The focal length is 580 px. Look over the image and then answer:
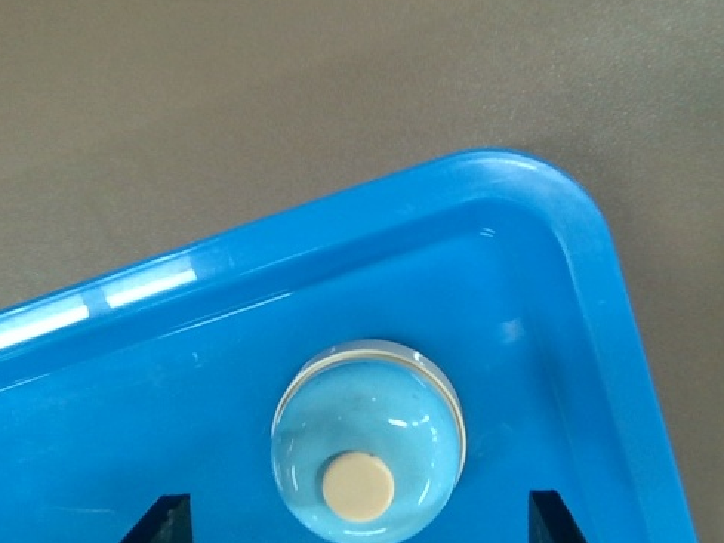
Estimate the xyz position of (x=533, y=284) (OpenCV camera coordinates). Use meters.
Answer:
(0.055, 0.004, 0.181)

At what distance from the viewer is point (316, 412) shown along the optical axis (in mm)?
167

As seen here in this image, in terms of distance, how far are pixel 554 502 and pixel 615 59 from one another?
13.7cm

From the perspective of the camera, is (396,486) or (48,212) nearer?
(396,486)

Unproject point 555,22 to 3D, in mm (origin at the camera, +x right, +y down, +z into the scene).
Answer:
(62, -79, 181)

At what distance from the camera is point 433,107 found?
0.188 m

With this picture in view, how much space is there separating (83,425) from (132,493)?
1.19 inches

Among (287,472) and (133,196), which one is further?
(133,196)

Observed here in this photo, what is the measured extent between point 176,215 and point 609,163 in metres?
0.145

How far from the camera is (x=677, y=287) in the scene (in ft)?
0.606

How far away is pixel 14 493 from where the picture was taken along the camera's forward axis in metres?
0.213

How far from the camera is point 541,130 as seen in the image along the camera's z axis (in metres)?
0.185

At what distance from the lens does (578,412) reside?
17.9cm

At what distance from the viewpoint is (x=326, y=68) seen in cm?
19.0

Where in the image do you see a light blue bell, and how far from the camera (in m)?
(369,444), 0.159 m

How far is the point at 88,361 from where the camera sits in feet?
0.669

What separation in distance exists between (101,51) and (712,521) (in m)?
0.265

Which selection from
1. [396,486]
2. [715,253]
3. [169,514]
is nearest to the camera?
[169,514]
